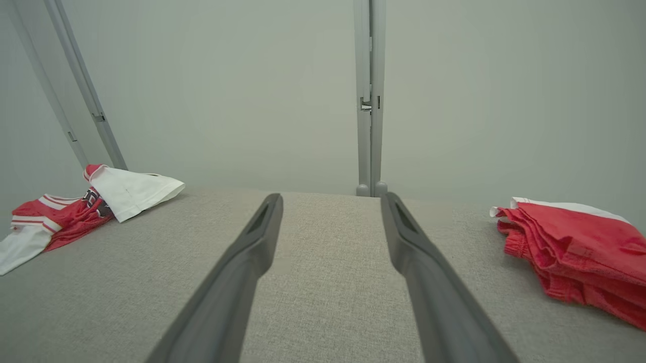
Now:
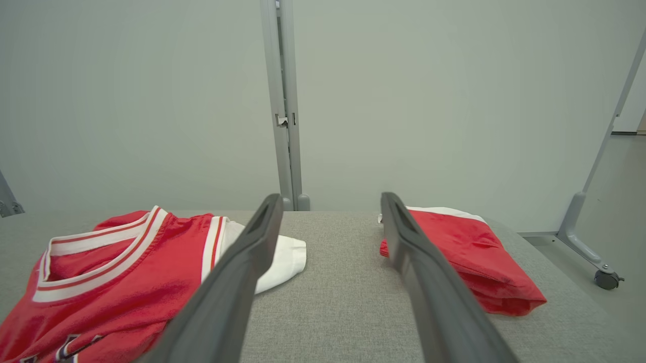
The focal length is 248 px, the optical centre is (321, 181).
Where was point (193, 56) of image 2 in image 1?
[282, 41]
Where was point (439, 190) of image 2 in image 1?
[542, 185]
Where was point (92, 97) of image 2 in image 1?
[192, 85]
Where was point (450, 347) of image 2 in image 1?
on the gripper
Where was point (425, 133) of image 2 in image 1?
[532, 118]
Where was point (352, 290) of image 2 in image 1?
[472, 287]
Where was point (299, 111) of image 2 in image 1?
[384, 94]
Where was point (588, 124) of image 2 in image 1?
out of view
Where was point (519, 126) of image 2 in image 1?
out of view
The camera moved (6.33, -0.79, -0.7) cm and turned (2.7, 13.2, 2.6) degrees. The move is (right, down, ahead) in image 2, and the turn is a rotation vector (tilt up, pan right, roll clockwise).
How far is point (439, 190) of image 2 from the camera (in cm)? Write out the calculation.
Same point in image 1: (542, 185)
Lens distortion: too large to triangulate
Depth ~ 77.3 cm
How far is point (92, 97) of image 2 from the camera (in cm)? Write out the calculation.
Same point in image 1: (192, 85)
Lens distortion: too large to triangulate
Depth ~ 65.7 cm
